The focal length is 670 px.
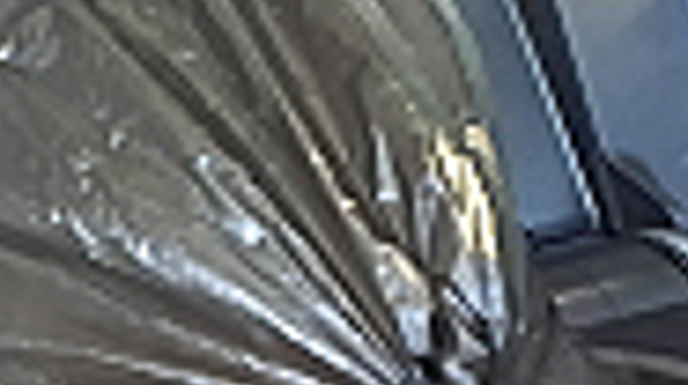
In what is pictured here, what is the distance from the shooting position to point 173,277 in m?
0.129

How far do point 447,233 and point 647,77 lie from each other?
0.490 meters

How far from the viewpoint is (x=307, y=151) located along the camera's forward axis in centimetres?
13.4

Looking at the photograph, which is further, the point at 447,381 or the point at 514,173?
the point at 514,173

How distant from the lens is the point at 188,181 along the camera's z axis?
132mm

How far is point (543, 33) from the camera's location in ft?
1.840

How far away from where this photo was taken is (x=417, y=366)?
0.129m

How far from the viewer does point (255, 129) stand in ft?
0.448

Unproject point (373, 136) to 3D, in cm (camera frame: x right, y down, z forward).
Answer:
(0.6, -1.1, 13.6)

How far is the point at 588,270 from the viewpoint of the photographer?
411 mm

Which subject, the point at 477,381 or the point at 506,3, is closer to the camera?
the point at 477,381

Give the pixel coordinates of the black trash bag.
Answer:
(144, 196)

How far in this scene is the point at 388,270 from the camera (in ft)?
0.423

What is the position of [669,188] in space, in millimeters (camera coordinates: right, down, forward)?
(254, -4, 538)

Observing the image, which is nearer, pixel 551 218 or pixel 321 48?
pixel 321 48

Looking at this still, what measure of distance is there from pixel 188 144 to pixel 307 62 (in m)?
0.031

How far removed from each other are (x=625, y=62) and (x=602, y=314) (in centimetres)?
25.3
